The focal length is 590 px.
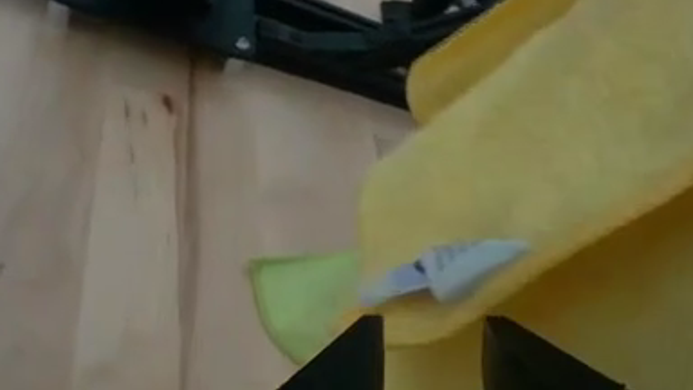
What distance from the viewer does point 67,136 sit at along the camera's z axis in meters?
0.328

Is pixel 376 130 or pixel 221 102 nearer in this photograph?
pixel 221 102

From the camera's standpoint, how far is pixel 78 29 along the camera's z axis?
37.4cm

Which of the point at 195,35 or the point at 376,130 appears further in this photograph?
the point at 376,130

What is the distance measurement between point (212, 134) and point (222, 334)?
5.28 inches

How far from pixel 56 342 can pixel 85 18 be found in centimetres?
21.2

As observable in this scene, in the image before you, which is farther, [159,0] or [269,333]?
[159,0]

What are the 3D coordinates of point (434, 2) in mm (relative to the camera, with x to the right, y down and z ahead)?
(79, -170, 532)

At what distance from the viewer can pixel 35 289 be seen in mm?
273

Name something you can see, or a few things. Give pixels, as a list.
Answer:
- white tag (439, 264)

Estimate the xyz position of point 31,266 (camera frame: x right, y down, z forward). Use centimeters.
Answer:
(-14.5, 3.4, 27.8)

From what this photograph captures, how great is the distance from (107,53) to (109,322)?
17.7cm

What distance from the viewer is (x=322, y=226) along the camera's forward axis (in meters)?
0.378

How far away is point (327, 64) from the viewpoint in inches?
17.70

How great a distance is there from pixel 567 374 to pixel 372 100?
41.8 cm

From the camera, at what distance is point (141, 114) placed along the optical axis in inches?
14.18

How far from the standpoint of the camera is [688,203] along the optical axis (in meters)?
0.119

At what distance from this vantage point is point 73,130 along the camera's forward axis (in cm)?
33.1
